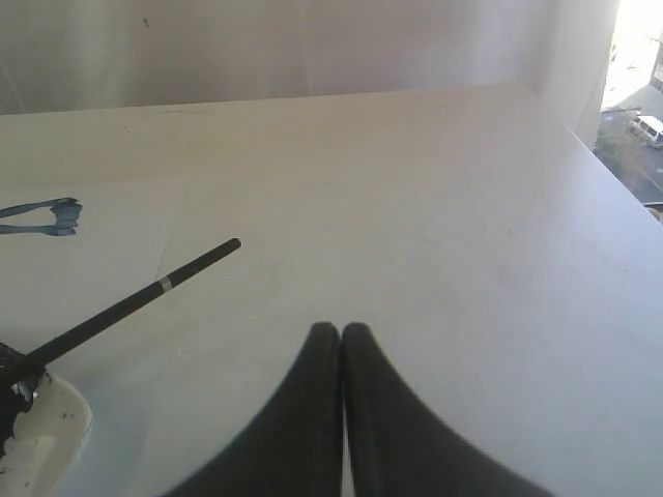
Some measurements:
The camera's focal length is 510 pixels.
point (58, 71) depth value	77.1 cm
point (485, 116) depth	65.5 cm
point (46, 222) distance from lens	47.8 cm
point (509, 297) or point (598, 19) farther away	point (598, 19)
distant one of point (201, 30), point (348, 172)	point (201, 30)
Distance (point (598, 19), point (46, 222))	73.8 cm
